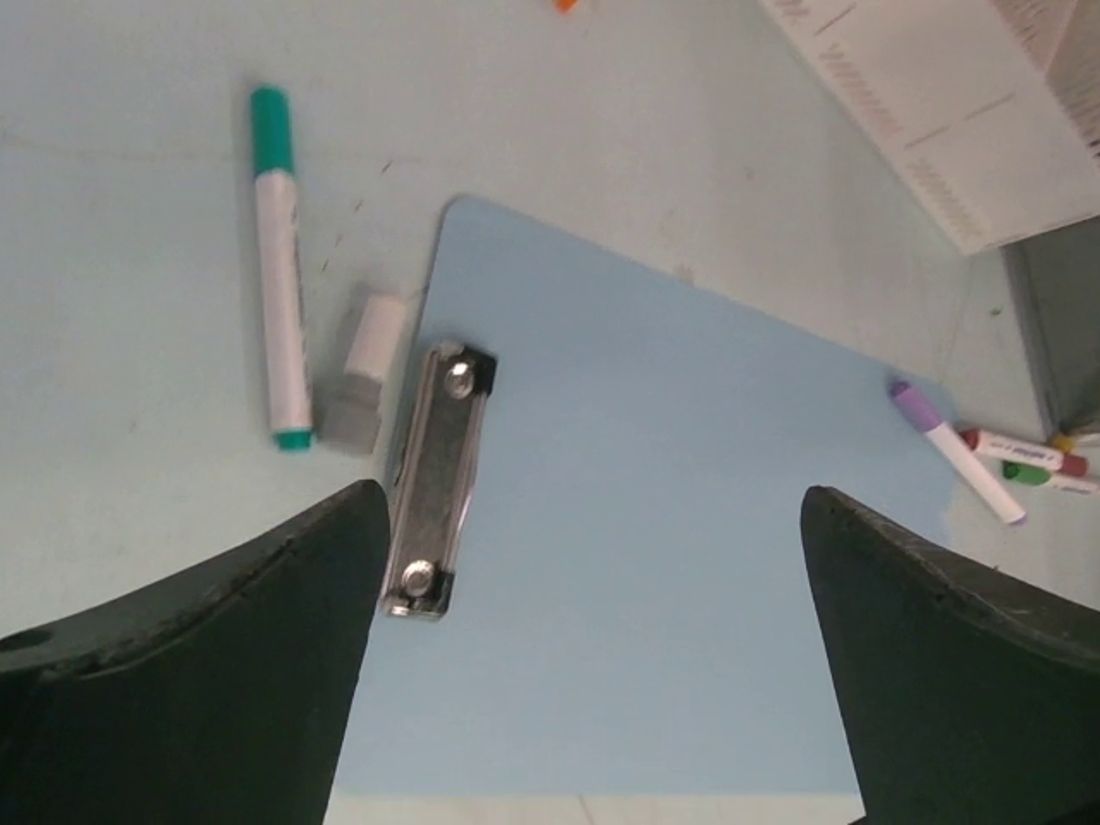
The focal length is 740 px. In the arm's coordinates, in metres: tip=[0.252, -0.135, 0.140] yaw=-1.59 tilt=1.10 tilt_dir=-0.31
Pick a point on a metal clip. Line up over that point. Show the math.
Metal clip: pixel (439, 468)
Where the gripper would land: (411, 510)
Gap right in the image ≈ 0.010 m
Gap up in the image ≈ 0.016 m
Image right, in the arm's axes = (cos(yaw), sin(yaw)) = (cos(-1.59), sin(-1.59)) = (-0.019, -1.000)
Image up, in the arm's axes = (-sin(yaw), cos(yaw)) = (1.000, -0.019)
Move = gap right × image right + gap up × image up = 0.010 × (-0.019, -1.000) + 0.016 × (1.000, -0.019) = (0.016, -0.010) m
Target = tip + move = (0.252, -0.135) + (0.016, -0.010) = (0.268, -0.145) m
Length of the move = √(0.016² + (-0.010)²) = 0.019 m
Lined up before moving (within 0.02 m)? 0.019 < 0.02, so yes
